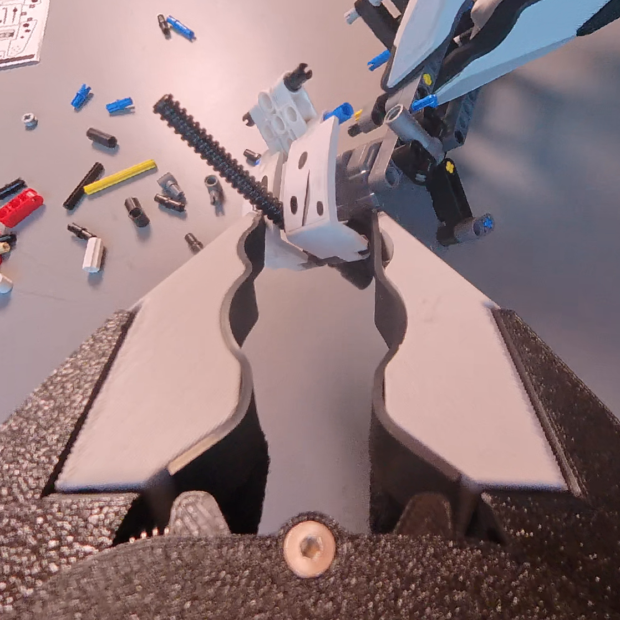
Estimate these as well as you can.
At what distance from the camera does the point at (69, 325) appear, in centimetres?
Its depth is about 21.4 cm.
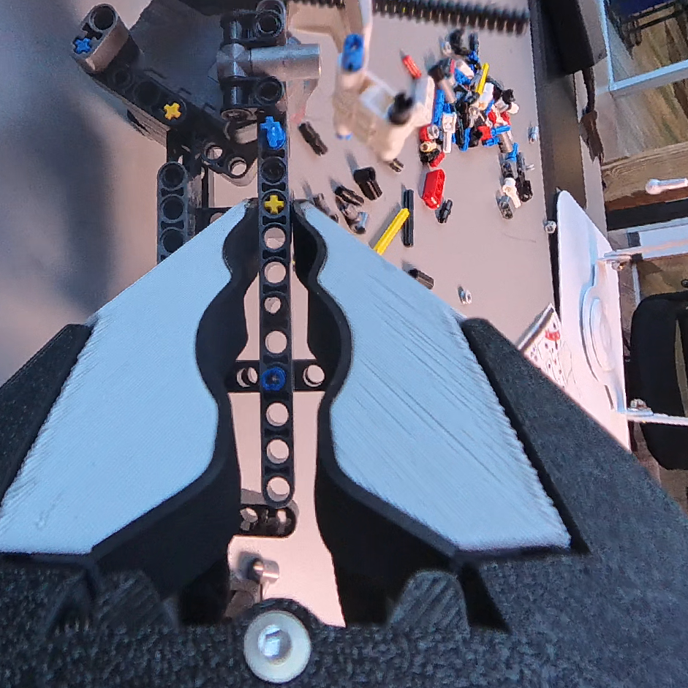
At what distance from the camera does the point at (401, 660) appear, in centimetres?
Its depth is about 5.6 cm.
